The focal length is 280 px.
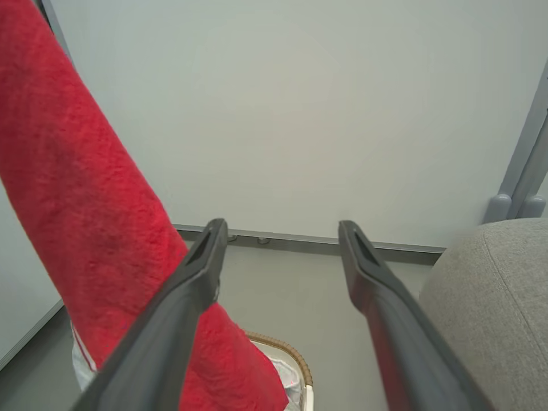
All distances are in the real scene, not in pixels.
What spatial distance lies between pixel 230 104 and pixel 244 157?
12.4cm

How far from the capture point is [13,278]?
0.51 metres

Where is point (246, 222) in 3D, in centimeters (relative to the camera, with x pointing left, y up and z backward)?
(7.4, -4.8, -76.7)

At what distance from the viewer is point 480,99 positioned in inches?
19.40

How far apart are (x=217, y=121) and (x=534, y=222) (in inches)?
22.68

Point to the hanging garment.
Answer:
[79, 200]

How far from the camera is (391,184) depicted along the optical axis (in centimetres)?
61.6

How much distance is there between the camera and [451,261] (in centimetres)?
36.7

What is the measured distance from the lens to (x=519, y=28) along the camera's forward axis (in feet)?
1.40

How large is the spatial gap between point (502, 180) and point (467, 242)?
1.006 ft

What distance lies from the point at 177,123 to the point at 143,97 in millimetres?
93

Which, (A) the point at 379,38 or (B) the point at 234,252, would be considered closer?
(A) the point at 379,38

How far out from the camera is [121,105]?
65.7 cm

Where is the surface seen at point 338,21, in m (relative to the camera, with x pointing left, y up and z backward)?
(-0.113, 0.321, -0.477)

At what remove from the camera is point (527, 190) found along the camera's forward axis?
1.817 feet

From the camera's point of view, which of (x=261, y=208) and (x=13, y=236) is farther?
(x=261, y=208)

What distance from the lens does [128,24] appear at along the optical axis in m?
0.55

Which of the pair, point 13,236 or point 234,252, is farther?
point 234,252
